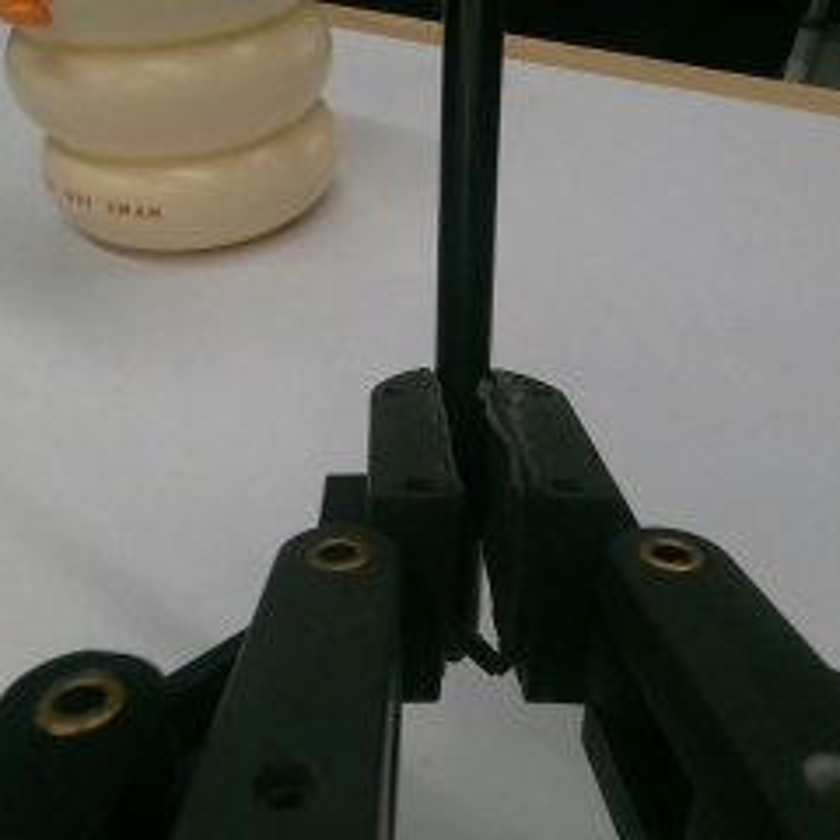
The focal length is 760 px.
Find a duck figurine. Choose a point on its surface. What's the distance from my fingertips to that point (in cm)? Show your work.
Where the fingertips would meet: pixel (461, 464), depth ~ 11.2 cm
Duck figurine: pixel (169, 85), depth ~ 21.0 cm
Forward = object depth - fingertip depth = 21.0 - 11.2 = 9.8 cm
Right of the fingertips ~ -7.3 cm
Down from the fingertips ~ -9.9 cm
Straight-line distance = sqrt(forward**2 + right**2 + down**2) = sqrt(9.8**2 + (-7.3)**2 + (-9.9)**2) = 15.7 cm
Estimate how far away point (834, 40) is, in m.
1.404
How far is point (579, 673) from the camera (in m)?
0.076
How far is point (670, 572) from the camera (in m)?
0.066
